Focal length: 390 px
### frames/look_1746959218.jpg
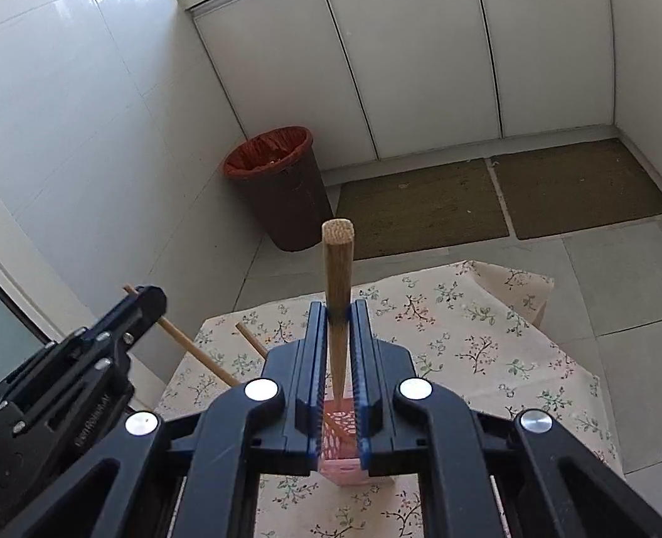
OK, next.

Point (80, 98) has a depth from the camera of 58.1 centimetres.
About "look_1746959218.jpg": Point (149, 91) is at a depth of 76.6 centimetres.
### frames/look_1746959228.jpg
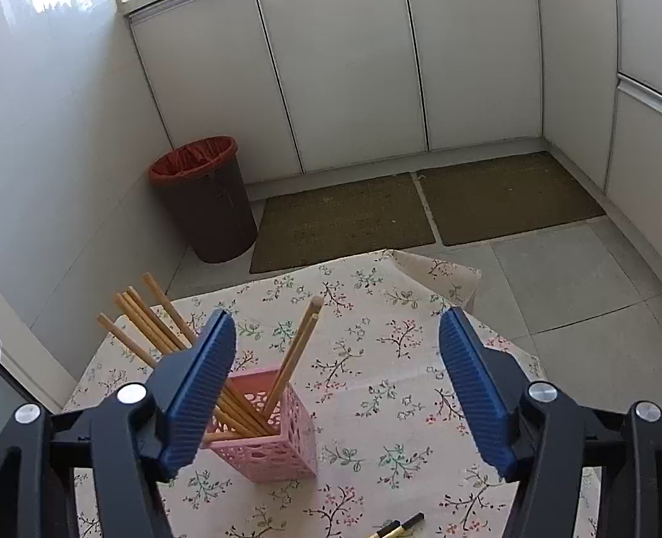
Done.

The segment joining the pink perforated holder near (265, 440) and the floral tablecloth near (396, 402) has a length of 16.1 centimetres.
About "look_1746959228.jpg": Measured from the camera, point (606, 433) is 6.5 centimetres away.
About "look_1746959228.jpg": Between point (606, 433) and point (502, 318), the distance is 73.5 centimetres.
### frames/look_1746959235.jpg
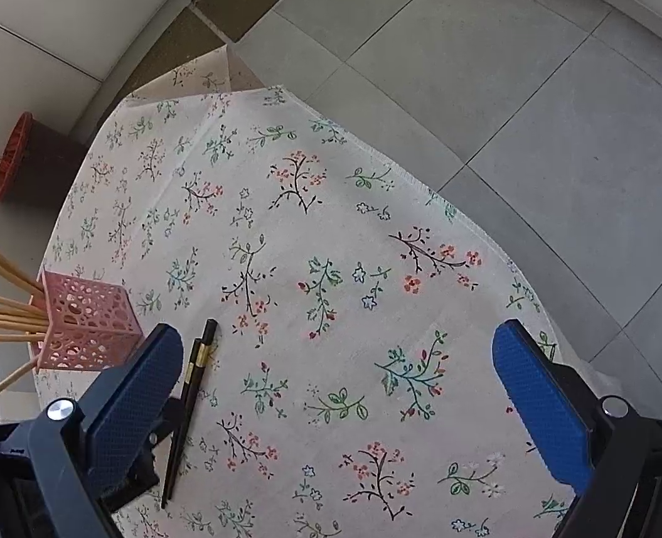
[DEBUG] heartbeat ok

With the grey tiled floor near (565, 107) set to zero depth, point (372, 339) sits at -18.1 centimetres.
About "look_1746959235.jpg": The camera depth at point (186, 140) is 36.7 centimetres.
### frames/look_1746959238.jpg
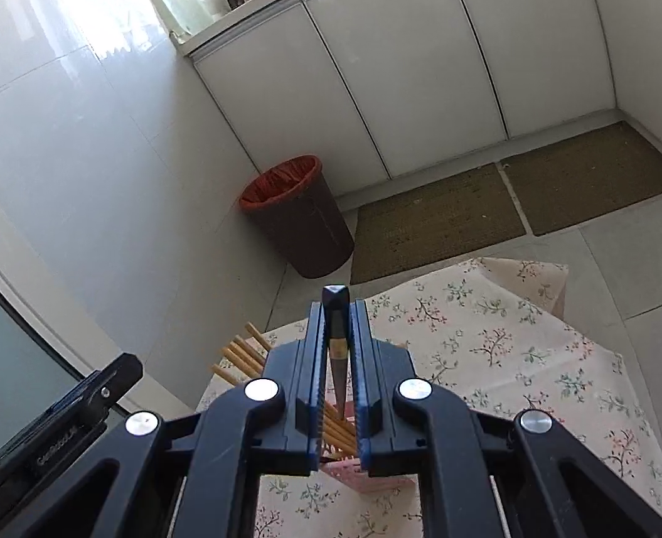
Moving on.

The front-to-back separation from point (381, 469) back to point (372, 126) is 102.2 centimetres.
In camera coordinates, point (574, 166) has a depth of 94.5 centimetres.
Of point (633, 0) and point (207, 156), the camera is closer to point (633, 0).
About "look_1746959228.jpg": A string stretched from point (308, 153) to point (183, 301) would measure 73.5 centimetres.
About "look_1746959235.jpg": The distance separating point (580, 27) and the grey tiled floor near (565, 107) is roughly 15.4 centimetres.
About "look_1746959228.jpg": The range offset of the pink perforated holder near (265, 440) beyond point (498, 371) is 19.0 centimetres.
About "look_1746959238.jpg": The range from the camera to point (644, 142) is 83.3 centimetres.
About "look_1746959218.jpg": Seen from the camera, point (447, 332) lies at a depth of 49.4 centimetres.
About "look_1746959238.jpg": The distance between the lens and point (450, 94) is 98.8 centimetres.
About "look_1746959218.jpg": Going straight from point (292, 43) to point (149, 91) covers 42.4 centimetres.
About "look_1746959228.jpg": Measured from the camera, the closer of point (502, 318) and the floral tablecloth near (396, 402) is the floral tablecloth near (396, 402).
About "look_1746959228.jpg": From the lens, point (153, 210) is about 101.5 centimetres away.
